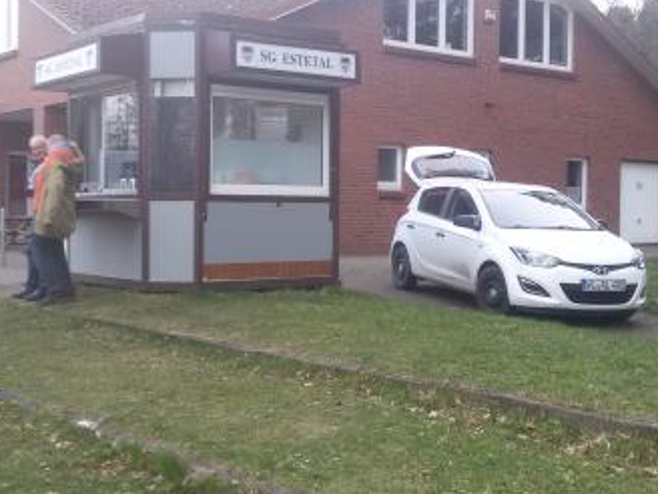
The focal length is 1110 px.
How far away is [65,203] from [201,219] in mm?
1494

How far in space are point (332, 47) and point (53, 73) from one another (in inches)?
135

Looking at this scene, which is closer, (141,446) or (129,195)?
(141,446)

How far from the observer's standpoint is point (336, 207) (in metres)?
13.4

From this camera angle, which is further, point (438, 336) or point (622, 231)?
point (622, 231)

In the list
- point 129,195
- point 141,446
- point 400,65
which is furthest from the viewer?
point 400,65

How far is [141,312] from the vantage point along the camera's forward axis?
11156 mm

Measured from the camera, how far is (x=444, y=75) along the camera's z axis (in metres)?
22.3

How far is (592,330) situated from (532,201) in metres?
2.62

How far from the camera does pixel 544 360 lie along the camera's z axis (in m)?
8.41

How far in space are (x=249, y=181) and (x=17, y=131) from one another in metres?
14.2

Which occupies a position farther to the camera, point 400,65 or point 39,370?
point 400,65

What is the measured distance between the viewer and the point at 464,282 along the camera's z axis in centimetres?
1308

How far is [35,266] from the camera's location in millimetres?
12360

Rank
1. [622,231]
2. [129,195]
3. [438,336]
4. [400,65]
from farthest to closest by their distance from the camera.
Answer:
1. [622,231]
2. [400,65]
3. [129,195]
4. [438,336]

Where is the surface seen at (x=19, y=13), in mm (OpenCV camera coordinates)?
(-6258, -4720, 22215)

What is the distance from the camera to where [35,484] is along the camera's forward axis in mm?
5931

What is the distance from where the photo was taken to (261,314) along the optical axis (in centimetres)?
1092

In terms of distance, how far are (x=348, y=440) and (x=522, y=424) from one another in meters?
1.14

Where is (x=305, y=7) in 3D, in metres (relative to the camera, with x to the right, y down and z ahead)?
(-0.41, -4.26, 19.73)

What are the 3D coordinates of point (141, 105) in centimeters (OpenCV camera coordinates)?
(-210, -158, 1237)

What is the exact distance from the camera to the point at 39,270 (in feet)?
40.2

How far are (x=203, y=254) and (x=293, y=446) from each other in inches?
245
